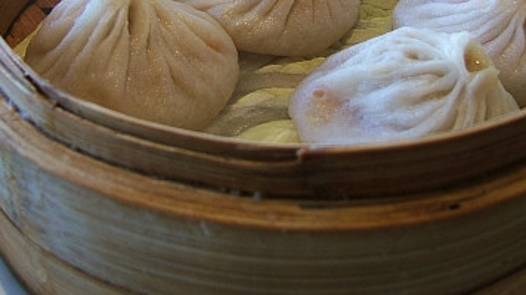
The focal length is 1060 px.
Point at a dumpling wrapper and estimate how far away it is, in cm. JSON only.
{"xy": [398, 90], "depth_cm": 29.1}
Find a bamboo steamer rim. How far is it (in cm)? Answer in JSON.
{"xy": [319, 149], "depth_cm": 24.4}
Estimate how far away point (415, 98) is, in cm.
29.0
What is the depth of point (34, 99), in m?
0.26
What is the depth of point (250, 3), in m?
0.34
